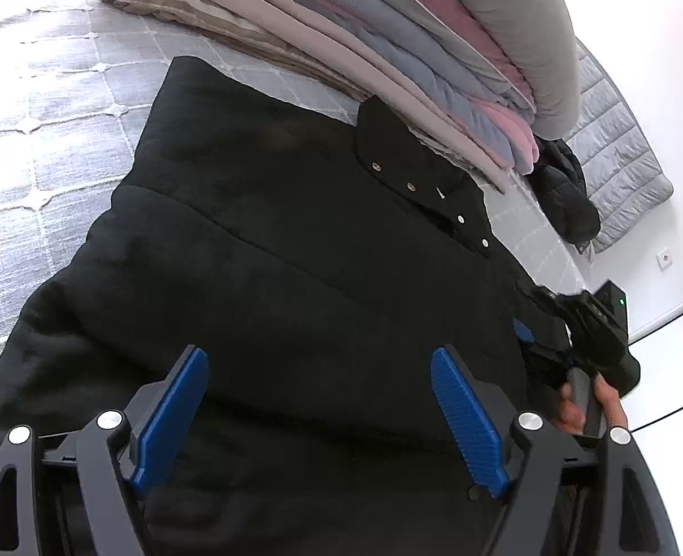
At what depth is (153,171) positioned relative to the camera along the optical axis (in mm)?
174

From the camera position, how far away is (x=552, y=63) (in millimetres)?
439

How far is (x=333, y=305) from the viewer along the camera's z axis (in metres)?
0.196

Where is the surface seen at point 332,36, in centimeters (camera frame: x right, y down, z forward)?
(-0.6, -30.8, 37.2)

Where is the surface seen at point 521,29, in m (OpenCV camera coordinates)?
(0.285, -0.370, 0.382)

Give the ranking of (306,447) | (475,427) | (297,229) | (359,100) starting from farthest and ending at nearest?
1. (359,100)
2. (297,229)
3. (306,447)
4. (475,427)

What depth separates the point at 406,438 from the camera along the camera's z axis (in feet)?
0.615

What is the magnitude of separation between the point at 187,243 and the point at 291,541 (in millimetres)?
155

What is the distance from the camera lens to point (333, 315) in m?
0.193

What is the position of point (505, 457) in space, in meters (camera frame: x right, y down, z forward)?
(0.038, 0.041, 0.065)

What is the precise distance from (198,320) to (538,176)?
1.222 meters

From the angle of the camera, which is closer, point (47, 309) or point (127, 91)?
point (47, 309)

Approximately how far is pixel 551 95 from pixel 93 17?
72.9 cm

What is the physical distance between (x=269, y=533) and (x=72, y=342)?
0.400 ft

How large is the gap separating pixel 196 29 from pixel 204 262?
13.04 inches

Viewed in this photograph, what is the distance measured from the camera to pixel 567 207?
3.279ft

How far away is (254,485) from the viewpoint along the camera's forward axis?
0.140m

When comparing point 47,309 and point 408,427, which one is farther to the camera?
point 408,427

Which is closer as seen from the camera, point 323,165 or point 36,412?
point 36,412

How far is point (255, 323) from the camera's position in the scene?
0.163 m

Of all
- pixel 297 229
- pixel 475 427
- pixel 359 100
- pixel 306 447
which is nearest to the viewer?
pixel 475 427

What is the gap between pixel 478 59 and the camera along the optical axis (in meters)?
0.434

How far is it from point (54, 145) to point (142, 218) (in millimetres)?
97
